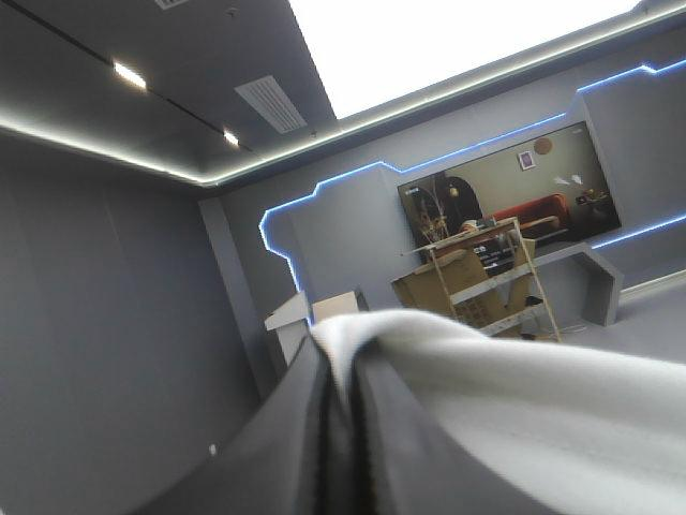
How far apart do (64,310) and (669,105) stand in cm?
608.6

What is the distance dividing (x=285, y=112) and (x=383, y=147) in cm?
200.0

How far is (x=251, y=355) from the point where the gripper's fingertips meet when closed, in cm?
642.1

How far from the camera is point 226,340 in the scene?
227.30 inches

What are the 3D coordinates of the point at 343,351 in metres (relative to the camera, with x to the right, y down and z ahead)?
(0.001, 0.024, 0.105)

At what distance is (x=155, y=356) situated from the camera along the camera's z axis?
4127 mm

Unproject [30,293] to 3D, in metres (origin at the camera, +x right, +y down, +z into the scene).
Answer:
(-1.736, 0.352, 3.020)

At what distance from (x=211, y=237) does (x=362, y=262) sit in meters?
1.897

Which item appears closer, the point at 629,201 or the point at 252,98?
the point at 252,98

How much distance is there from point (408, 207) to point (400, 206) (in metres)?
0.114

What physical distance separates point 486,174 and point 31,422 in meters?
4.973

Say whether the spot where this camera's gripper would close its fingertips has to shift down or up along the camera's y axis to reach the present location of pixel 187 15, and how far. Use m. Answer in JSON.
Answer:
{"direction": "up", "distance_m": 1.057}

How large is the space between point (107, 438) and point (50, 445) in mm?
490

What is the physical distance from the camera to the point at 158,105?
354.8 centimetres

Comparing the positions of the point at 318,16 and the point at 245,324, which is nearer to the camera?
the point at 318,16

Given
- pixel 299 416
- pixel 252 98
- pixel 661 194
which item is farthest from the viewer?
pixel 661 194

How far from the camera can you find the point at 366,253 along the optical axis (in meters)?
6.132

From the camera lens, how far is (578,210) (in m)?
5.806

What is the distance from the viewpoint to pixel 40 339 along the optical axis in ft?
9.721

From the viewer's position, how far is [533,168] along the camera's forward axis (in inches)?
236.09

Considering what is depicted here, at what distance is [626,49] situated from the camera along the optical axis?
596.0cm

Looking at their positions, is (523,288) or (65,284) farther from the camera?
(523,288)

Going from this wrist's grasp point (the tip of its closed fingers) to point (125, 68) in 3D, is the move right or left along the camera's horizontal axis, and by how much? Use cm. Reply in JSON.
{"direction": "left", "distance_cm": 113.6}

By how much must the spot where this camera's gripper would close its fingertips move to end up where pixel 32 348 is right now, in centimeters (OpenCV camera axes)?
(-164.7, 59.9, 276.4)

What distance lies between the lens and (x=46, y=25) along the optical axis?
2.231 meters

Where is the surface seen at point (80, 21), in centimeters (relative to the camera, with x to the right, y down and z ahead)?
(-110.1, -89.5, 229.0)

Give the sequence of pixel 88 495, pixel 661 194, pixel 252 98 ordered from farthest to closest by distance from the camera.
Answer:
pixel 661 194, pixel 252 98, pixel 88 495
